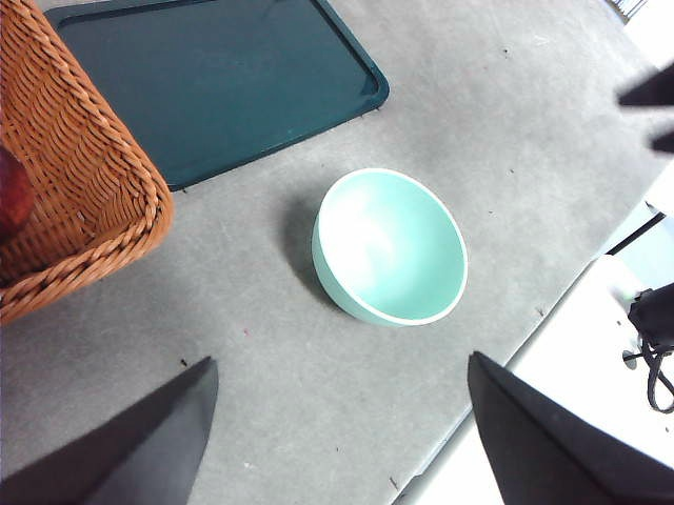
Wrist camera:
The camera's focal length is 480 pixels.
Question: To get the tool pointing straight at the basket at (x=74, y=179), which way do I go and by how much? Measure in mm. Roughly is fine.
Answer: Left: 165 mm, up: 11 mm.

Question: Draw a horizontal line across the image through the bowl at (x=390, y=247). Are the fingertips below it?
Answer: Yes.

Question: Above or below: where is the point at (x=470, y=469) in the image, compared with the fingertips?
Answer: Below.

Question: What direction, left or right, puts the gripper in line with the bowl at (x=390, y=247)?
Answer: Right.

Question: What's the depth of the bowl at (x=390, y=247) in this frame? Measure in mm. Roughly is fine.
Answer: 405 mm.

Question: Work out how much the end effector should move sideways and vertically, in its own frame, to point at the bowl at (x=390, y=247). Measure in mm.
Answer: Right: 37 mm, down: 66 mm.

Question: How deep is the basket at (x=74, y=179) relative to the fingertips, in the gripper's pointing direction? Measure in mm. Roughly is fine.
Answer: 184 mm.

